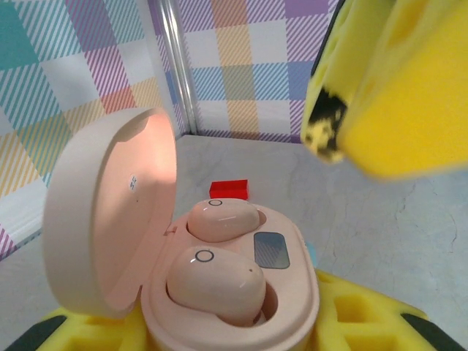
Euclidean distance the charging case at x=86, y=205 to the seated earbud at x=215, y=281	3 centimetres
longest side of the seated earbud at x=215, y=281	2 centimetres
